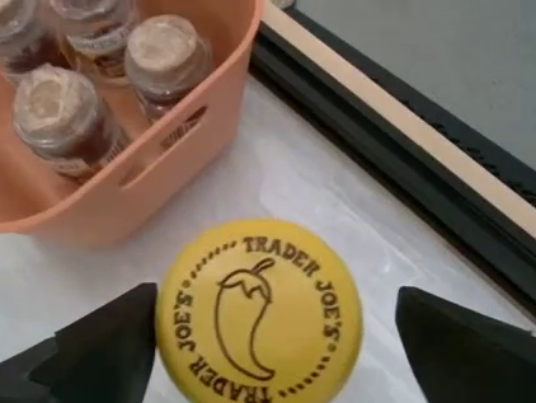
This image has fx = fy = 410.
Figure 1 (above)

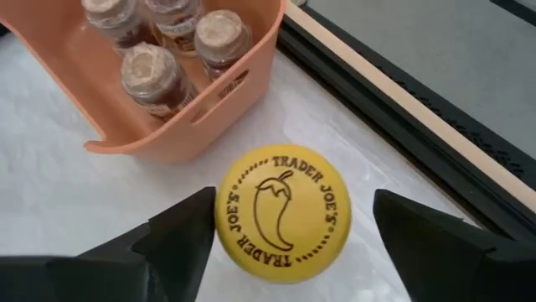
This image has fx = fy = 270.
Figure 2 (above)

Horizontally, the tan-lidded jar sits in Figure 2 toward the left.
